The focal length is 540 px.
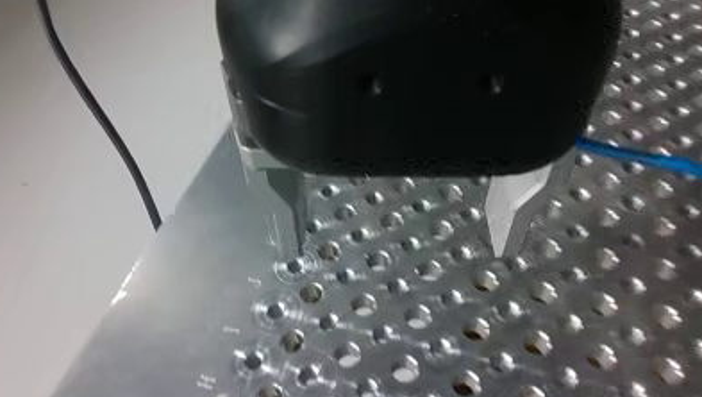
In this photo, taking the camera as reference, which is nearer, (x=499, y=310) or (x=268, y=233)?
(x=499, y=310)

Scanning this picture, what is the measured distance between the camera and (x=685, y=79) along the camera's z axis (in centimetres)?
25.8

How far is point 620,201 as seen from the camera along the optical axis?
215 millimetres

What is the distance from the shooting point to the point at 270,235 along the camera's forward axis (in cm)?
21.9

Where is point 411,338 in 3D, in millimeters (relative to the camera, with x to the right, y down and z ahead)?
(21, 48, 185)

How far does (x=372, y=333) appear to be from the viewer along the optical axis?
188 mm

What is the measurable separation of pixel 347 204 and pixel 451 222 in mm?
43

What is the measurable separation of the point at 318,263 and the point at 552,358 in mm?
89

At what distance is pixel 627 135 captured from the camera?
0.788ft

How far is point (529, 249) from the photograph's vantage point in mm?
204

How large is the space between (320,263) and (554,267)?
0.087 meters

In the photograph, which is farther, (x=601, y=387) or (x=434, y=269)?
(x=434, y=269)

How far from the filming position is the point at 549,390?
0.170m

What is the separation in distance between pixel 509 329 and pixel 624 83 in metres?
0.147

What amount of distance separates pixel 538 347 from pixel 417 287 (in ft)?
0.151

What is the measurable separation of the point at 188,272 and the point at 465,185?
0.384ft

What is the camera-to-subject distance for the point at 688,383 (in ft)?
0.548

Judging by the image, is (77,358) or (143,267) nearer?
(77,358)

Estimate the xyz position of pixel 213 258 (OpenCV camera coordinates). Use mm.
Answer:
(-54, 24, 215)

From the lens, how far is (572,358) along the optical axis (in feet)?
0.575

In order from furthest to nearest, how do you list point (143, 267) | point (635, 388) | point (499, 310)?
point (143, 267) → point (499, 310) → point (635, 388)

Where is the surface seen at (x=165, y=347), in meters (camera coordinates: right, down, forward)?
(-0.066, 0.053, 0.192)

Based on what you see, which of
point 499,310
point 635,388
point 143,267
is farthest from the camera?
point 143,267
